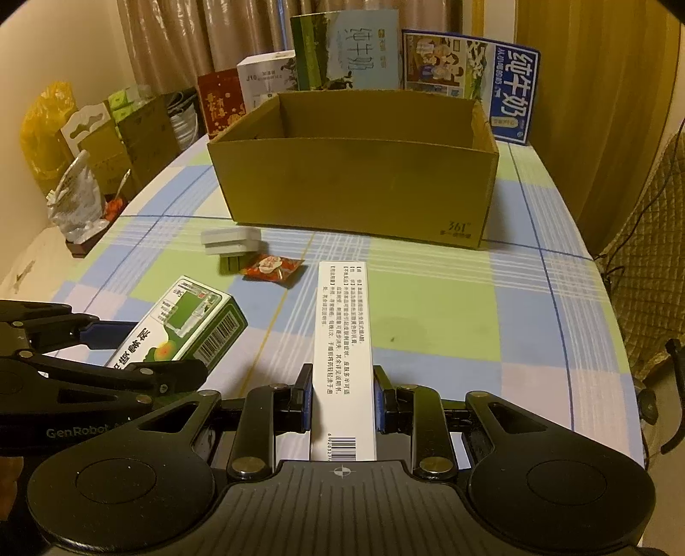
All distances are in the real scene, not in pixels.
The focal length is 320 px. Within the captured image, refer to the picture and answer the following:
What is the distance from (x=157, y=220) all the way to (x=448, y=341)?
0.48 meters

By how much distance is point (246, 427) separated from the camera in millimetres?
72

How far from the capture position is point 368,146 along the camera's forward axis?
29.3 centimetres

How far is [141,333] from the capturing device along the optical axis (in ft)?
0.58

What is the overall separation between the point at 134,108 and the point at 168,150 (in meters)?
0.28

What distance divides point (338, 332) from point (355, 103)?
444mm

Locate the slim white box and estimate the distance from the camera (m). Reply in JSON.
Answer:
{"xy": [342, 342], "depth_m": 0.131}

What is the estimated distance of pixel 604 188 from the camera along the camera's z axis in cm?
63.7

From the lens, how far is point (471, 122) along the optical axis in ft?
1.35

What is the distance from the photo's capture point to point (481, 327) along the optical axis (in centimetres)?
28.9

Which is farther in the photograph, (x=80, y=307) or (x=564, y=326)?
(x=80, y=307)

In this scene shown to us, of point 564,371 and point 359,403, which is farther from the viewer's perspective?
point 564,371

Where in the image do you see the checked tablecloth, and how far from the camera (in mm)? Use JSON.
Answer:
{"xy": [428, 308], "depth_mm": 309}

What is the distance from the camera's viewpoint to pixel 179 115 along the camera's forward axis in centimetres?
123.6

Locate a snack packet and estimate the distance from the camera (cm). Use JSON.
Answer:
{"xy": [272, 269], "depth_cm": 34.0}

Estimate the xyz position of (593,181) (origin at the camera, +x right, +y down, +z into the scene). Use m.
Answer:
(0.688, -0.315, 0.635)

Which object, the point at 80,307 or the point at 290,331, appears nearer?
the point at 290,331

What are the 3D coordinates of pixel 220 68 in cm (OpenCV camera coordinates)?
(-62.0, -116.4, 124.7)

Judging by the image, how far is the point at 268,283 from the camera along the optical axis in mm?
349

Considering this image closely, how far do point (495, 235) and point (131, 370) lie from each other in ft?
1.32
